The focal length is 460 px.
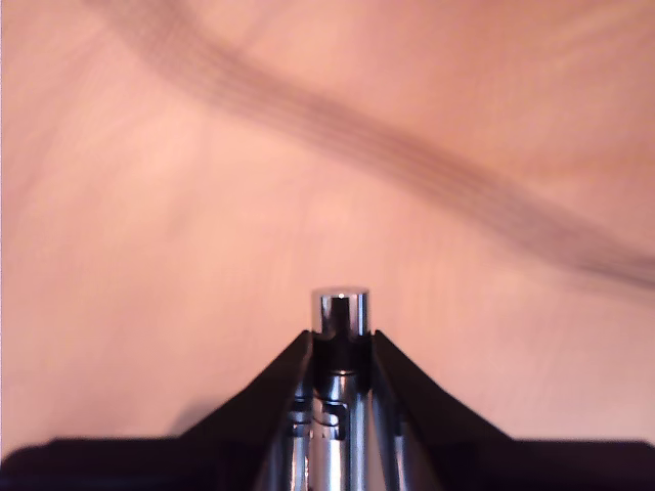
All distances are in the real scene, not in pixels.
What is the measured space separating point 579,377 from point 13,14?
0.249 metres

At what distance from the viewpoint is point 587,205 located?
19.6 cm

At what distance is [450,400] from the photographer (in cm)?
9.1

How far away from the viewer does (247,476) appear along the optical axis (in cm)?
6.8

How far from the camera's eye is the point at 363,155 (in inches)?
6.85

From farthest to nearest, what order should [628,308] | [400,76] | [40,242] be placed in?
[628,308]
[400,76]
[40,242]

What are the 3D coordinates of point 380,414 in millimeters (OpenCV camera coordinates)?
(11, 40, 109)

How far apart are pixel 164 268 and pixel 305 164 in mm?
61

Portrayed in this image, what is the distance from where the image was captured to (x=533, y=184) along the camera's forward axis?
19.0 centimetres

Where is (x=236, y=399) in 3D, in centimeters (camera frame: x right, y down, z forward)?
(-1.9, 3.0, 9.2)

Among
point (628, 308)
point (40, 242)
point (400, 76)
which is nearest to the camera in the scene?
point (40, 242)

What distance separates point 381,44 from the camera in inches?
6.85

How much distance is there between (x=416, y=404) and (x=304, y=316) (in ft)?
0.279

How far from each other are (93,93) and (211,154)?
0.137 ft

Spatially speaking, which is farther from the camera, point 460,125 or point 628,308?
point 628,308

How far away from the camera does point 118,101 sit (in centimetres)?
15.6

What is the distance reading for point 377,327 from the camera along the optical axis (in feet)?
0.578

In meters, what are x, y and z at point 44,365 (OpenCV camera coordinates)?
(-0.093, 0.039, 0.151)

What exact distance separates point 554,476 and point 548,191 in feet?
0.527

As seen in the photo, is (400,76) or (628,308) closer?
(400,76)

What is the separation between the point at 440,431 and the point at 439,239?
110 millimetres

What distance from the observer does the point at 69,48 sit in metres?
0.152
